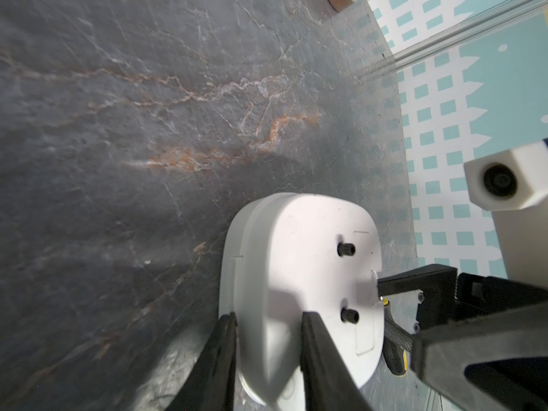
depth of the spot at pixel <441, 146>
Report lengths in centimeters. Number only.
59.5
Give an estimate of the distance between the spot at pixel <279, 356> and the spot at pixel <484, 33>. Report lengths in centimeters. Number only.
80.4
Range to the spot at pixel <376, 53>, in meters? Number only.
0.434
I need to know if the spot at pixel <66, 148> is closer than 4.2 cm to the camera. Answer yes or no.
No.
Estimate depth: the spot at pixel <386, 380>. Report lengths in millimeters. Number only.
303
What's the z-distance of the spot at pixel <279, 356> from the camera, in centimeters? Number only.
8.4
